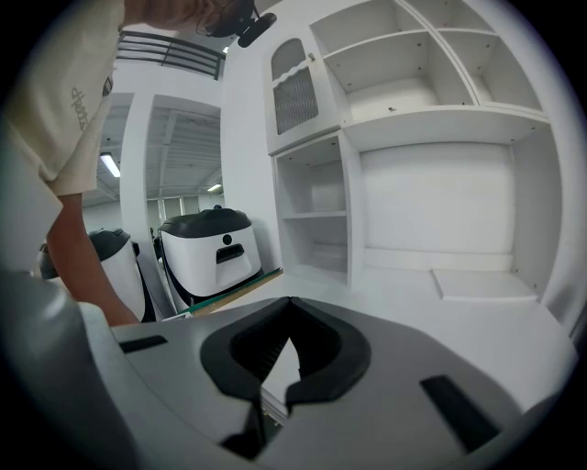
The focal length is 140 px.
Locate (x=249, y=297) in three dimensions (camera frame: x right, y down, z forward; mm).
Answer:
(-146, 234, 441)

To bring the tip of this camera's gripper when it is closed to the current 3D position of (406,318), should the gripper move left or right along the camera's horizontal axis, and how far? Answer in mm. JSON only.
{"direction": "right", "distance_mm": 292}

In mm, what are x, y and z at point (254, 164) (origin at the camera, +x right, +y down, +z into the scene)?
(-283, -498, 991)

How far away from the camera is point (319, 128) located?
368 mm

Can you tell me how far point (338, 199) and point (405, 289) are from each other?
46.4 centimetres

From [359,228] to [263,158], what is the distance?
0.80 m

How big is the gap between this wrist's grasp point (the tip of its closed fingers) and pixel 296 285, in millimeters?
418

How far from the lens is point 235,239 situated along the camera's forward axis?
72.5 cm

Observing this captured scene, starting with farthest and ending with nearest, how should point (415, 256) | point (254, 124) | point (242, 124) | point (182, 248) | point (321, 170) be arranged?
point (242, 124) > point (254, 124) > point (321, 170) > point (182, 248) > point (415, 256)

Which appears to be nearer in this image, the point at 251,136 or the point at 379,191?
the point at 379,191

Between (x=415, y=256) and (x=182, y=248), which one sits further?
(x=182, y=248)

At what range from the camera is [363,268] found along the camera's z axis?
55.3 centimetres

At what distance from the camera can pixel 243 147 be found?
3.453 feet

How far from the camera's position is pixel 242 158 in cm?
108.3

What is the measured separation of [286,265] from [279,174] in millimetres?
380

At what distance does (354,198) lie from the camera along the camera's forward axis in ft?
1.33

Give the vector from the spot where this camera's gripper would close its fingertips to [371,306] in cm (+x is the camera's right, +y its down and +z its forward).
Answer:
(23.0, 15.9, 22.1)

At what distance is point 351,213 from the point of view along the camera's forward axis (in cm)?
38.1

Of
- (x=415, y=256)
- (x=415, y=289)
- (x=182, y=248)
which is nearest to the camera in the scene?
(x=415, y=289)

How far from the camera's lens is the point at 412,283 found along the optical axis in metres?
0.38

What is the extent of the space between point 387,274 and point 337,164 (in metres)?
0.53

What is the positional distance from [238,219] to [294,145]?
51.0 centimetres

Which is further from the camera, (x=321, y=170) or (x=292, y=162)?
(x=321, y=170)

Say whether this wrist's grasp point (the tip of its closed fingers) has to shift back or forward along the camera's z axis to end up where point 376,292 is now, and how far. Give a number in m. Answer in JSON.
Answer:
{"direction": "forward", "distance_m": 0.275}

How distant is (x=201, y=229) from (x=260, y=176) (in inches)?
22.53

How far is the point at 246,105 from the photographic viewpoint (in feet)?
3.11

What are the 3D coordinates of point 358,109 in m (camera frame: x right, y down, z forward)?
(0.303, -0.547, 0.480)
